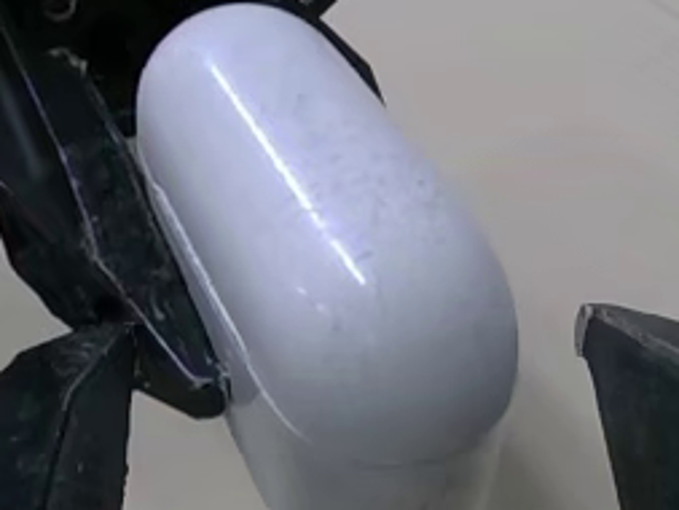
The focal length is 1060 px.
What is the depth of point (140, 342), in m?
0.097
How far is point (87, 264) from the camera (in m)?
0.105
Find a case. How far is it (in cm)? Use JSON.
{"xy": [328, 280], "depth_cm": 8.3}
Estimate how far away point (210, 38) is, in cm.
11.6
